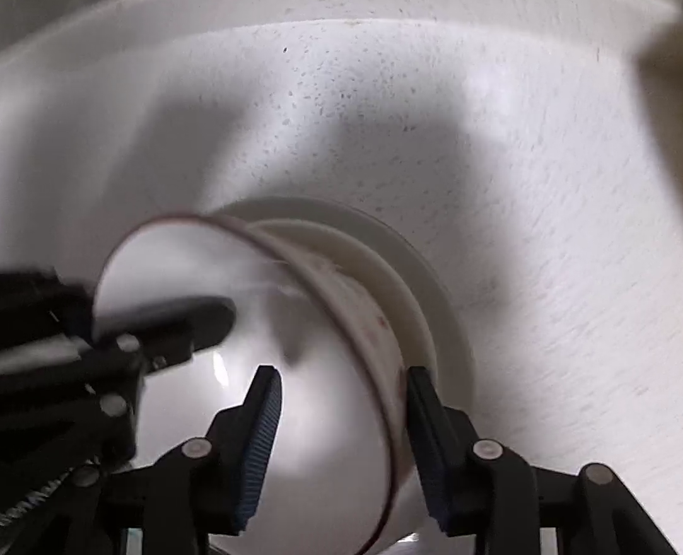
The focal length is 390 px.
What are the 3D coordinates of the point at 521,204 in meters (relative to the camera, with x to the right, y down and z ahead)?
(0.100, -0.040, 0.196)

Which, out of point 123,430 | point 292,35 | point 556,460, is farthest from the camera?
point 292,35

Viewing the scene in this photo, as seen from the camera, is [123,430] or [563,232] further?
[563,232]

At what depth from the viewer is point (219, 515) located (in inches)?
2.53

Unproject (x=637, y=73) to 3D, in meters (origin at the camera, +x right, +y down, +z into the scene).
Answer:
(0.214, -0.148, 0.189)

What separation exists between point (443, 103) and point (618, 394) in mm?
200

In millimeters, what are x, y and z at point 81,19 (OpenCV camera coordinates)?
(-244, -243, 241)

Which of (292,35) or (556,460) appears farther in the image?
(292,35)

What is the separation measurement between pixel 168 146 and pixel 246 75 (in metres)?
0.078

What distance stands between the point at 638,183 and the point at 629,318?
0.273ft

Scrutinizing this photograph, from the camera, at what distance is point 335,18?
9.56 inches

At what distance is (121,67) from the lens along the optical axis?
11.54 inches

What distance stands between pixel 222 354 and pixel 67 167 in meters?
0.274

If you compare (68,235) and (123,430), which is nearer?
(123,430)

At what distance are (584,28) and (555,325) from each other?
203 millimetres

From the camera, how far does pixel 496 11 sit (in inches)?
7.91

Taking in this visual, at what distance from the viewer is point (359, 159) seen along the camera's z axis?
0.221m

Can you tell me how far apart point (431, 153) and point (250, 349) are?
146mm

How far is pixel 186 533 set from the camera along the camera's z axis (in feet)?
0.177

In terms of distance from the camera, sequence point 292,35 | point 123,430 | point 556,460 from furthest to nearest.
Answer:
point 292,35, point 556,460, point 123,430

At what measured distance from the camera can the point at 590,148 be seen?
0.191 metres

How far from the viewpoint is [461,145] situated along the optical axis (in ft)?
0.687

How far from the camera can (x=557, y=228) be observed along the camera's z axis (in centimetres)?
19.0
